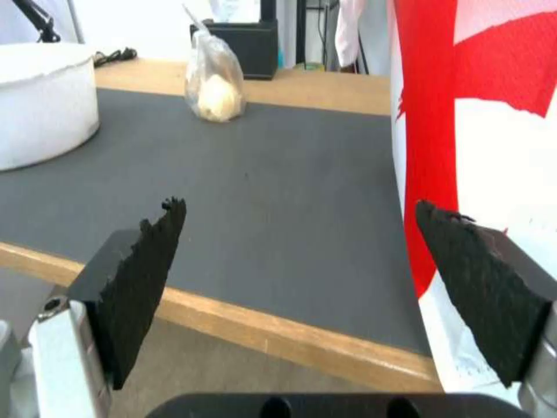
Can you tell how far pixel column 184, row 368 is from the camera? -> 40 inches
Can you tell me which is farther away, pixel column 426, row 354 or pixel column 522, row 282? -> Pixel column 426, row 354
For the log: distance between pixel column 426, row 354 and pixel column 141, row 62? -> 37 inches
In this picture, how far from the camera is pixel column 303, row 277? -> 10 inches
Compute the norm of the vector from pixel column 522, row 282 to pixel column 333, row 330. -> 6 inches
